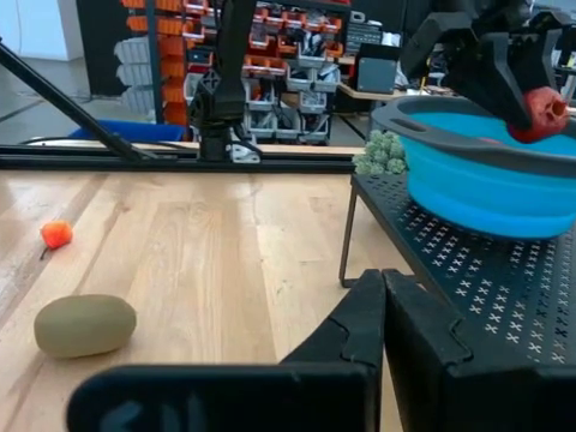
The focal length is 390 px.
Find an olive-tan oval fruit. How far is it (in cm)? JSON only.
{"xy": [84, 324], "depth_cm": 30.6}
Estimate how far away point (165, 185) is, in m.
0.650
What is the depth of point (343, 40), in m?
2.282
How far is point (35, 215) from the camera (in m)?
0.516
